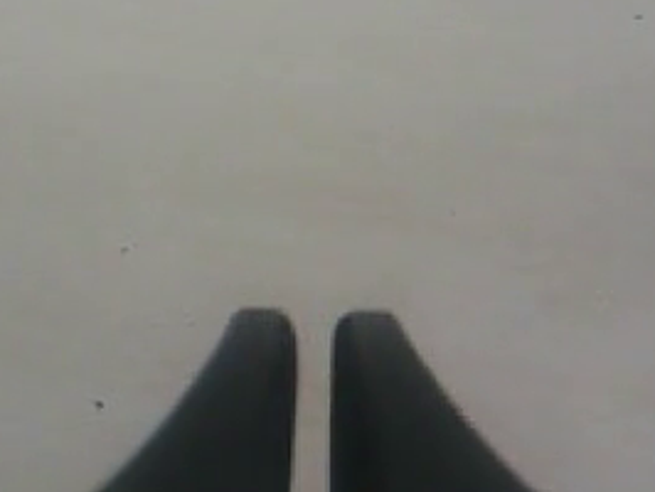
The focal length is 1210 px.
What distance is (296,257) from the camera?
40.7 centimetres

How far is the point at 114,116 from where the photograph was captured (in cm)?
47.0

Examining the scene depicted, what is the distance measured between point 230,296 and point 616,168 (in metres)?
0.16

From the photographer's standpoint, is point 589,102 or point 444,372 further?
point 589,102

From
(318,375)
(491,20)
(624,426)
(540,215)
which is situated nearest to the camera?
(318,375)

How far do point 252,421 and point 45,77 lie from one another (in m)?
0.42

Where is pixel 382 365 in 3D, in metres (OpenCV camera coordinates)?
(0.005, 0.010, 0.103)

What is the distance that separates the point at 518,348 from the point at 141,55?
0.22 meters

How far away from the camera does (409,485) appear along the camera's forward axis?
8.4cm

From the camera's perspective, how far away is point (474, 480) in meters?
0.09

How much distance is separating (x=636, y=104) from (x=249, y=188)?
0.534 feet

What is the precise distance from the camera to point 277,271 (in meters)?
0.40

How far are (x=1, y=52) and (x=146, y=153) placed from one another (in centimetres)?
10.0

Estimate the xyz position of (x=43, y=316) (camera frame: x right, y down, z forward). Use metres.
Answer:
(-0.089, 0.022, 0.385)

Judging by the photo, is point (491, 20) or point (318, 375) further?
point (491, 20)

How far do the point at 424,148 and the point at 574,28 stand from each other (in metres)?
0.12

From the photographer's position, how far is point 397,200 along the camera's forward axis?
43.2 cm

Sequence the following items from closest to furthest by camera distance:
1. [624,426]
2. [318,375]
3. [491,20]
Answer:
1. [318,375]
2. [624,426]
3. [491,20]

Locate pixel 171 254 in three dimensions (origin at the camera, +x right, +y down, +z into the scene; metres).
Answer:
(-0.052, 0.003, 0.407)

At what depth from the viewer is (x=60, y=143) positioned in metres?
0.46

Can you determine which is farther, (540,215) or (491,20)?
(491,20)

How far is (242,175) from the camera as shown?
442 mm

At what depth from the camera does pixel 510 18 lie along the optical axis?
1.755ft
